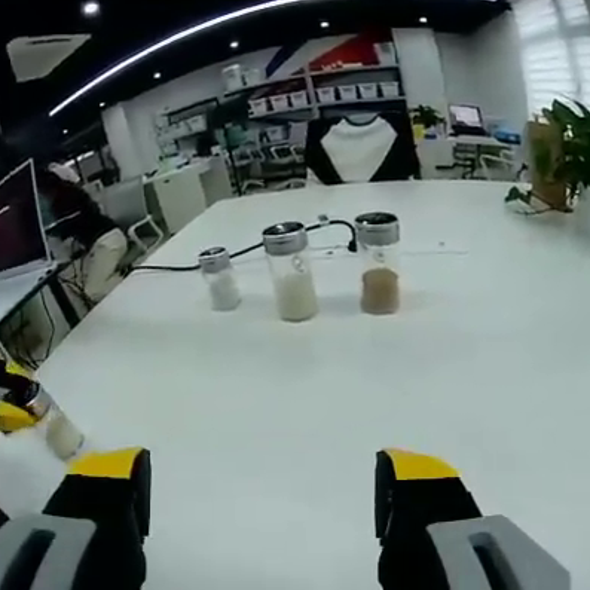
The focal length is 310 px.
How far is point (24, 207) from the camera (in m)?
0.52
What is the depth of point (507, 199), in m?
0.59
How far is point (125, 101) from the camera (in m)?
4.69
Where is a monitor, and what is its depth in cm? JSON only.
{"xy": [6, 210], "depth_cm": 54.0}
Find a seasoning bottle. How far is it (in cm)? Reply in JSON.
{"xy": [287, 238], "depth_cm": 36.8}
